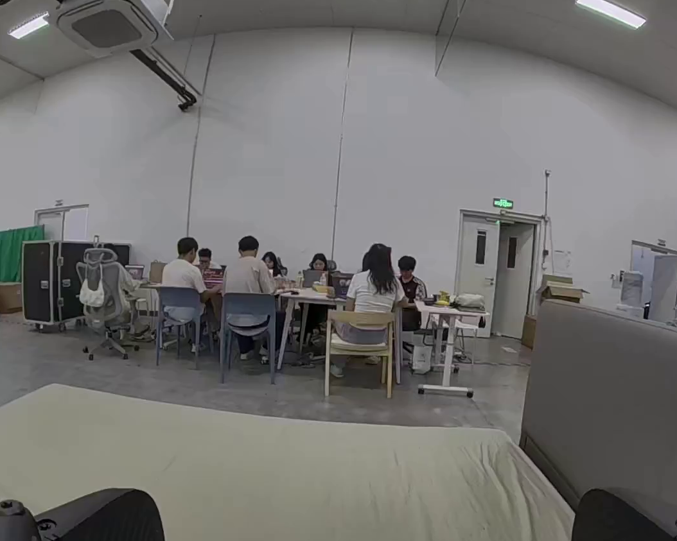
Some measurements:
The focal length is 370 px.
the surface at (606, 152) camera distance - 5.6 metres
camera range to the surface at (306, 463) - 0.9 metres
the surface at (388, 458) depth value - 1.0 metres
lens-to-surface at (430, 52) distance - 5.8 metres
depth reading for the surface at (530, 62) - 5.7 metres
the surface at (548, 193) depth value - 5.7 metres
